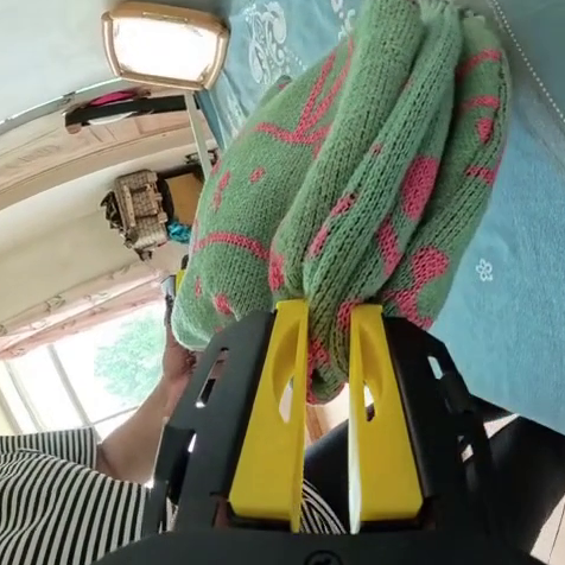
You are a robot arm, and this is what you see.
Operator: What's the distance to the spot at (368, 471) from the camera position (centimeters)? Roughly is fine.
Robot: 6
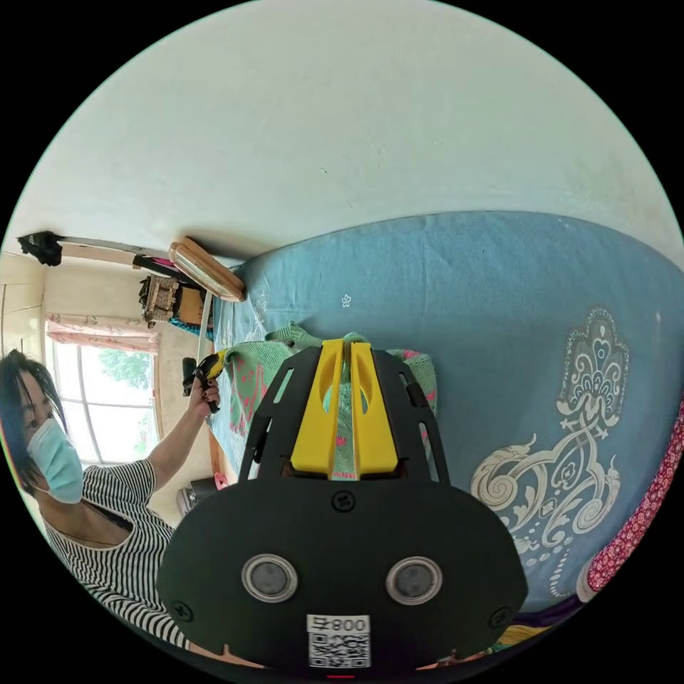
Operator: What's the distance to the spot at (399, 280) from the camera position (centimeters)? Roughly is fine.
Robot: 26
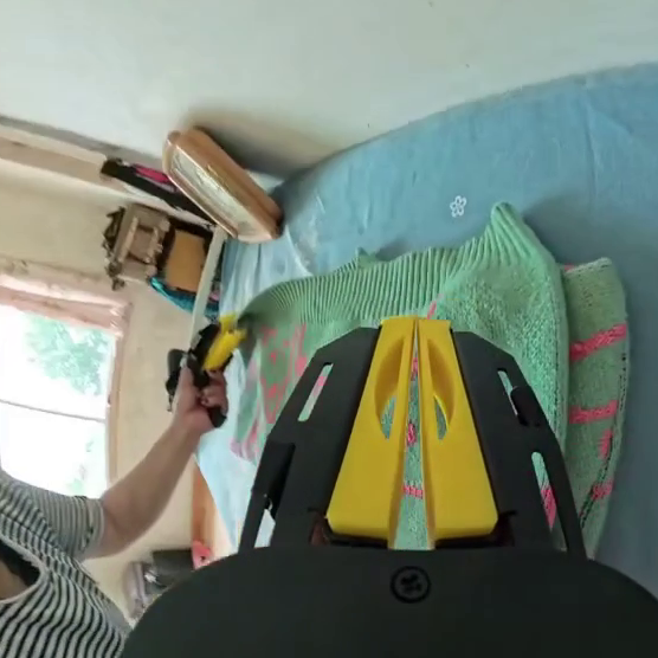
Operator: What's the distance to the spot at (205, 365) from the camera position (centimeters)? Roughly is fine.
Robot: 54
